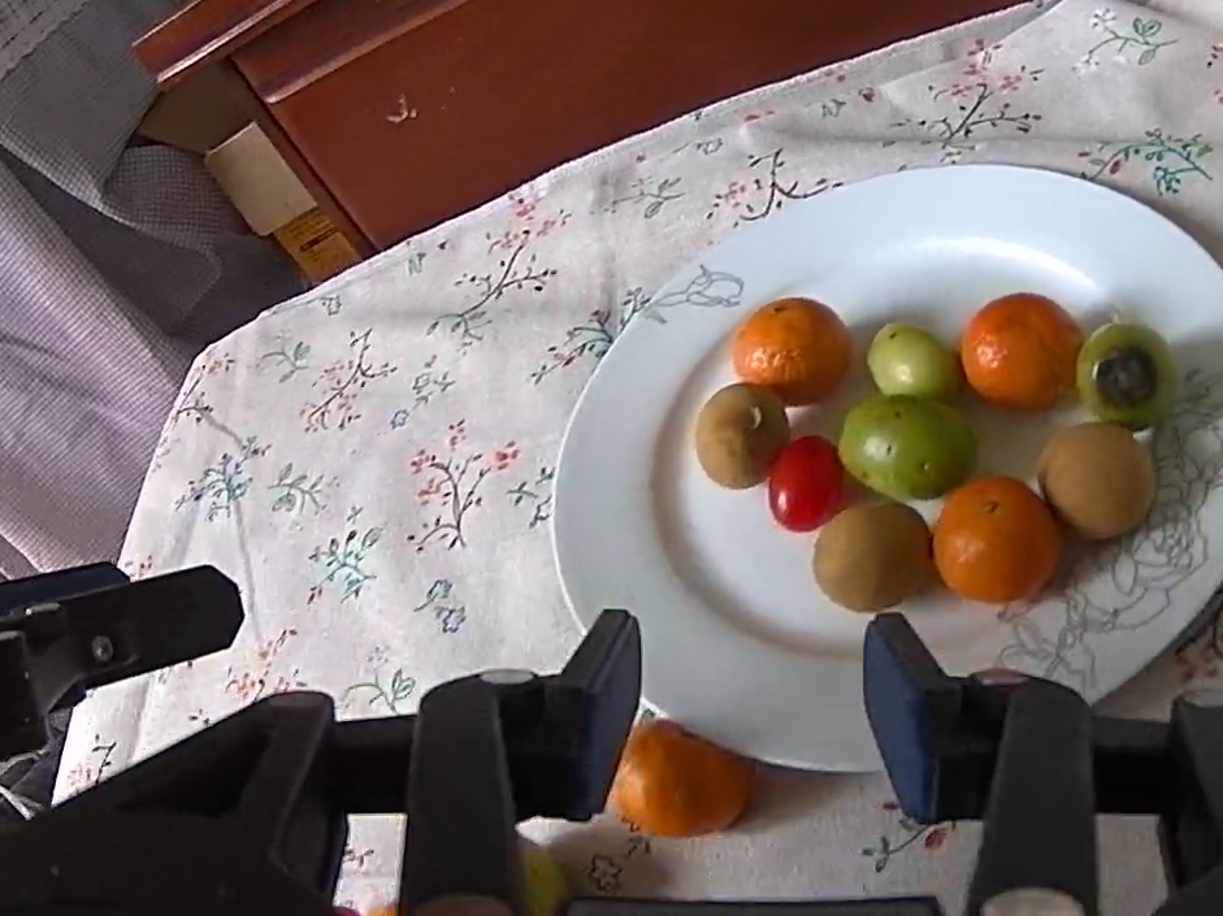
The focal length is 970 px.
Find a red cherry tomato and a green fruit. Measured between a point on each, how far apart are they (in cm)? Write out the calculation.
Red cherry tomato: at (806, 480), depth ≈ 25.2 cm
Green fruit: at (906, 445), depth ≈ 23.8 cm
Difference in the image plane ≈ 2.6 cm
Depth difference = 25.2 - 23.8 = 1.4 cm
Total distance = sqrt(difference in the image plane^2 + depth difference^2) = sqrt(2.6^2 + 1.4^2) = 3.0 cm
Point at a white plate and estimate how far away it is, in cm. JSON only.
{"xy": [747, 656], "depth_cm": 23.3}
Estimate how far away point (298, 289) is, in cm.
64.6
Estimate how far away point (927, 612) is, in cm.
22.9
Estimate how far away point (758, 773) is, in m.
0.223
